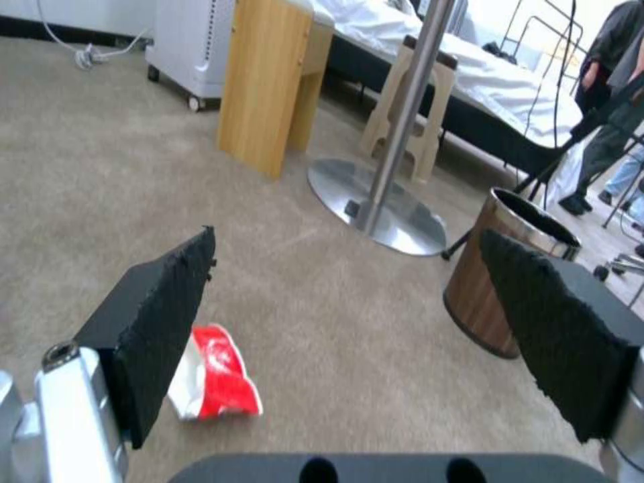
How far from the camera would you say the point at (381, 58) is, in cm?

Around 206.6 centimeters.

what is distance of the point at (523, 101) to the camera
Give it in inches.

The point at (523, 101) sits about 69.6 inches away.

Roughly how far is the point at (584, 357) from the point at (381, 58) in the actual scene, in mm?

Best guess: 2195 millimeters.

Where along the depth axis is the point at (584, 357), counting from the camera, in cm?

7.9 centimeters or so.

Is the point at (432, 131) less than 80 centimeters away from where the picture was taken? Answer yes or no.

No

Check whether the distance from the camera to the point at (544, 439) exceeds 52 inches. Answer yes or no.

No

